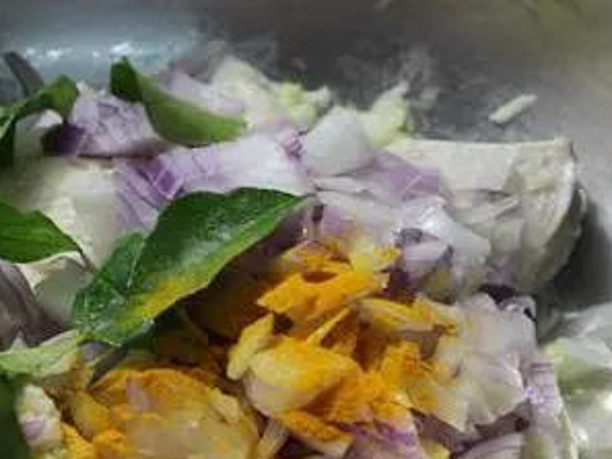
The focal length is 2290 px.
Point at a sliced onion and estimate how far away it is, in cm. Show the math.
Position in the image: (227, 169)
Opposite edges: (145, 171), (301, 167)
Apparent size = sqrt((301 - 145)**2 + (171 - 167)**2) = 156 px
Physical size ~ 3.1 cm
Depth = focal length * physical size / apparent size = 2290 * 3.1 / 156 = 45.5 cm
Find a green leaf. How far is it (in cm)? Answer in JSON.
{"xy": [5, 361], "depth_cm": 40.8}
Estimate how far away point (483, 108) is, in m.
0.50
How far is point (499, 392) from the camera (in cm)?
42.6
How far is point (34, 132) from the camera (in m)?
0.47
